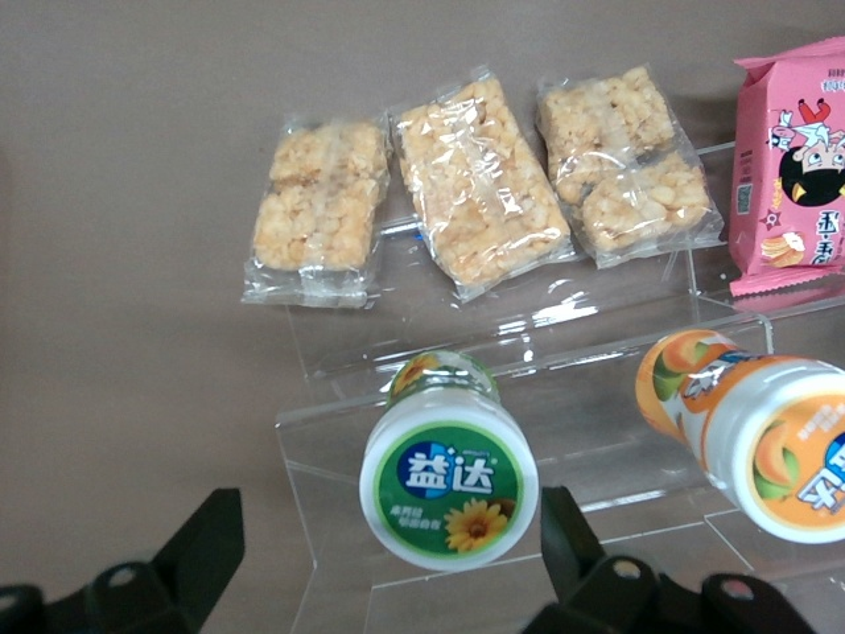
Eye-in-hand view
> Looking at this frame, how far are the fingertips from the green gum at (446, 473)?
17mm
